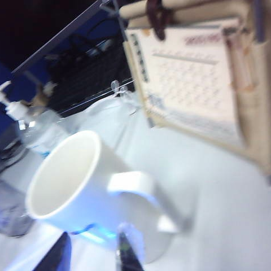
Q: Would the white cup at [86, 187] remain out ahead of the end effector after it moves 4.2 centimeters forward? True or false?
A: True.
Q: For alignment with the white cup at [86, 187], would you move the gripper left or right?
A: Hmm, left.
